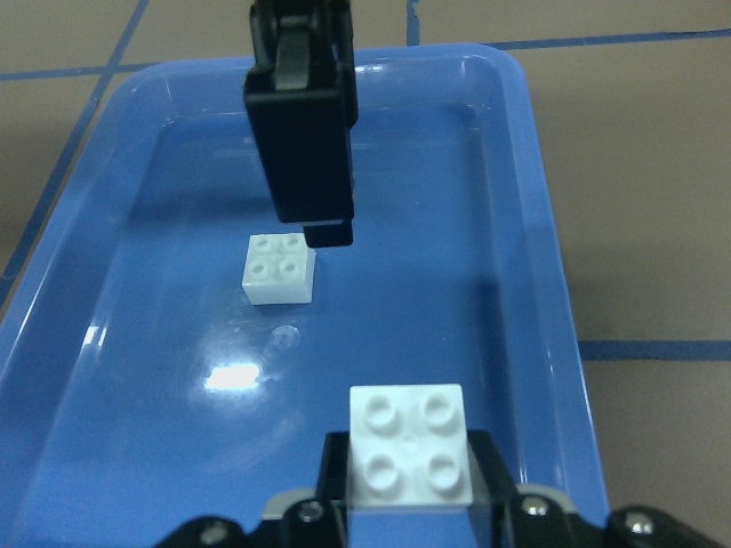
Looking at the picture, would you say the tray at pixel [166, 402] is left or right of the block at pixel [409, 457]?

left

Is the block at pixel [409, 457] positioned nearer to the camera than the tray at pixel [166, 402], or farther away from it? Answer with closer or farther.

closer

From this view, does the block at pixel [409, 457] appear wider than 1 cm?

yes

